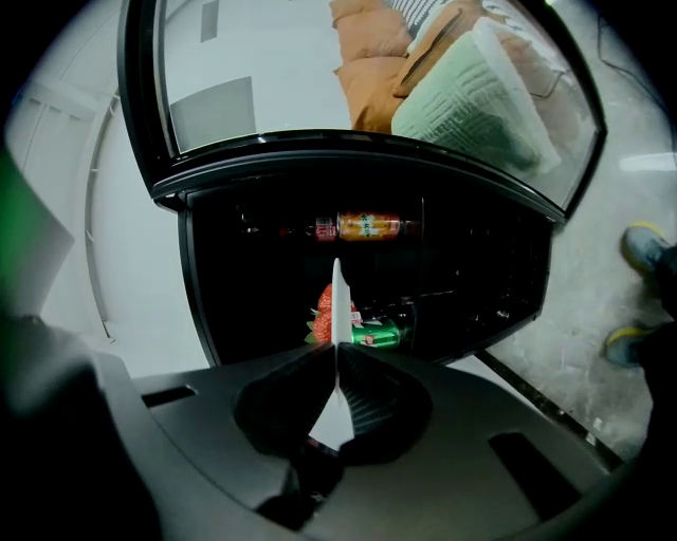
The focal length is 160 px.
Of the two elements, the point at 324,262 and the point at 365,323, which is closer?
the point at 365,323

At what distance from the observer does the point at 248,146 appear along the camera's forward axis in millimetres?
124

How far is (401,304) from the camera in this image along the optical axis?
401mm

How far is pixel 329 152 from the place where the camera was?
0.14 metres

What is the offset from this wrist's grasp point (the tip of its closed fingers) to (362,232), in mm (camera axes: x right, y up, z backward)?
(48, 116, -173)

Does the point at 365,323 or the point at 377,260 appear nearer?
the point at 365,323

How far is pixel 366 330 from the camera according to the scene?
304 millimetres

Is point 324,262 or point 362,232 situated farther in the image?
point 324,262

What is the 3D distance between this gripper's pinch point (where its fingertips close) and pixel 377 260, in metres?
0.36

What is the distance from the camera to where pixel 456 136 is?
259 millimetres

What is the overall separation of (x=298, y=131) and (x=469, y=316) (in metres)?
0.58

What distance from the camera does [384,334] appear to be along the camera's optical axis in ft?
0.98

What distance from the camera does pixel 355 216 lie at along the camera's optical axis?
0.27 metres

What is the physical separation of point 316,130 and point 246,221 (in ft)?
0.59

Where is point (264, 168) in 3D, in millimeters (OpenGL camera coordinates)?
(-74, 100, -136)

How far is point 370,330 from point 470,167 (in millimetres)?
315

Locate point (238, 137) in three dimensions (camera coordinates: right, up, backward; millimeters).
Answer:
(-106, 137, -123)

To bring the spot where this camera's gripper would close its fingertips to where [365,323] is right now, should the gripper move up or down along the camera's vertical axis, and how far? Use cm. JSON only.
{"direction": "down", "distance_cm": 6.3}

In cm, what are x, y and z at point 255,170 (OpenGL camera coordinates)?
(-8.4, 9.8, -13.6)

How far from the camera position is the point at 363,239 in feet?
0.96

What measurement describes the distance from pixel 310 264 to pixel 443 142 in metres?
0.46

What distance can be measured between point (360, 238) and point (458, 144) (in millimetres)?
350

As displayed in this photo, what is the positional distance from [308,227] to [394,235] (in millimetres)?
178

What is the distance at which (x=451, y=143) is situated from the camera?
27.9cm
